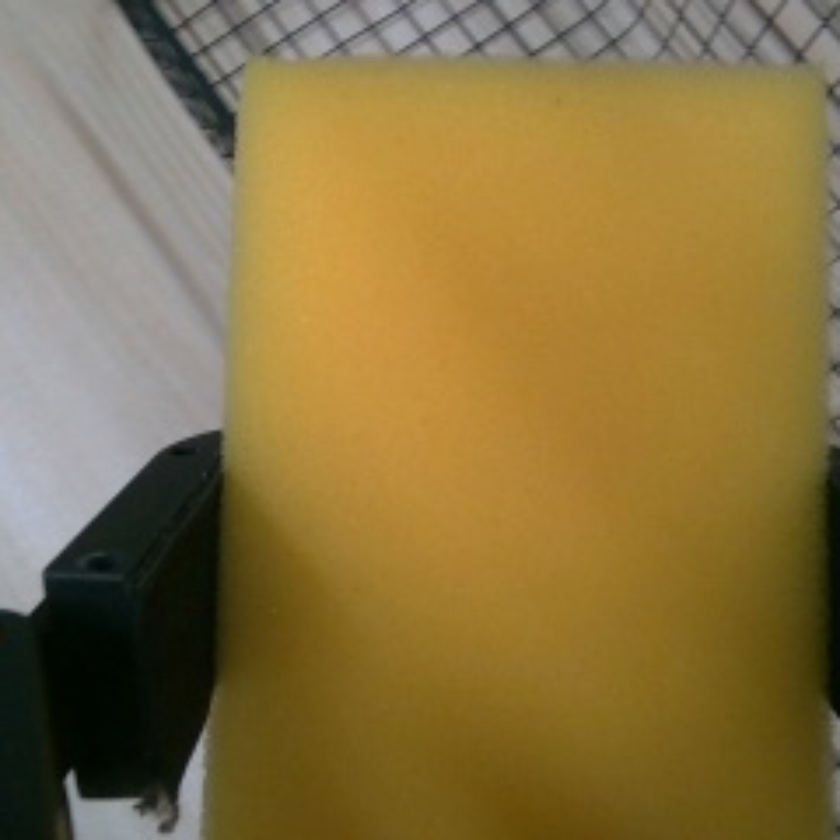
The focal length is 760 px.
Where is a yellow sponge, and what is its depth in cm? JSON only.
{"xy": [519, 586], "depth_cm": 8.1}
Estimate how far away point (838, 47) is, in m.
0.255
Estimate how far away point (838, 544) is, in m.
0.082
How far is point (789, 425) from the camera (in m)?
0.083
